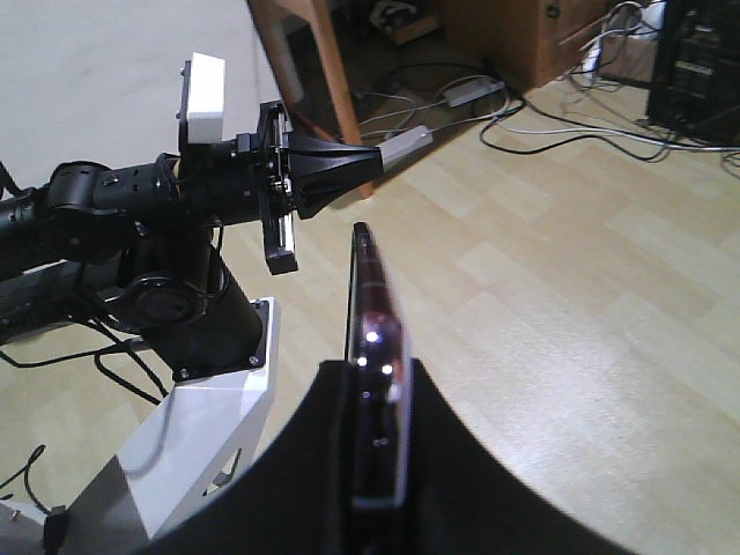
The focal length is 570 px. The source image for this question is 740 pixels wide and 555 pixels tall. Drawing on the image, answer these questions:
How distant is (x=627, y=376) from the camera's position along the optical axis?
127.2cm

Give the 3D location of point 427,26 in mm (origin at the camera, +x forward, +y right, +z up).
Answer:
(2364, 213, 957)

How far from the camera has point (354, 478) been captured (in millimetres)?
82

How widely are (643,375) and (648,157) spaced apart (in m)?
0.726

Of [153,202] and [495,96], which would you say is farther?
[495,96]

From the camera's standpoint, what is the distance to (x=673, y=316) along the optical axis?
134.8 cm

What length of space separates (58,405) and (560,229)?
140.6 cm

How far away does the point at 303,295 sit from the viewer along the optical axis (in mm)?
1586

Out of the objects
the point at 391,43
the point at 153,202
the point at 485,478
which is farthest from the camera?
the point at 391,43

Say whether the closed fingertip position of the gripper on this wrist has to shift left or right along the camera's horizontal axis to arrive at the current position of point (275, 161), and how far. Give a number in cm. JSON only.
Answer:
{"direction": "left", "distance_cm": 7.1}

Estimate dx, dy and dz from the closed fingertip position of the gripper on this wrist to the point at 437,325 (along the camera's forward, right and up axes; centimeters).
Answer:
(132.3, 15.8, -13.6)

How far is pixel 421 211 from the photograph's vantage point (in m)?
1.717

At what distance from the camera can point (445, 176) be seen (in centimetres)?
180.0

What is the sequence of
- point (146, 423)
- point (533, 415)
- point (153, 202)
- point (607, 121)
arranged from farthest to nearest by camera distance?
point (607, 121) → point (533, 415) → point (146, 423) → point (153, 202)

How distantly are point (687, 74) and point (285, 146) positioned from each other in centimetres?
156.5

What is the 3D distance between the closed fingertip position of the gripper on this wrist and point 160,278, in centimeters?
32.6

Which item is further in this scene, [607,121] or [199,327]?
[607,121]

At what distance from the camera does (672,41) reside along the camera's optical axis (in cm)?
158.3

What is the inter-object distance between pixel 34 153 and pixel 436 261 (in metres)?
1.073

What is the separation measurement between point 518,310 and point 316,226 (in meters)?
0.668

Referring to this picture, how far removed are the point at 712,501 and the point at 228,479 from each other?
96.4 centimetres

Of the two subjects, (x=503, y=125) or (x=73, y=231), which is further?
(x=503, y=125)

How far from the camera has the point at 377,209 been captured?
175.4cm

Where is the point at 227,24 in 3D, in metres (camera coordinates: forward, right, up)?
(1.557, -0.399, 0.634)

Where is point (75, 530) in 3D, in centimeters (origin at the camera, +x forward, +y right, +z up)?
(49.7, -25.8, -23.4)

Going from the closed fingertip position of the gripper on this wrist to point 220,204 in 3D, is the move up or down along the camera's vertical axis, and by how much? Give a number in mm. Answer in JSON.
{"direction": "up", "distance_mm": 70}

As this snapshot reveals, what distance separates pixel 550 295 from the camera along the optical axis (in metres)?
1.442
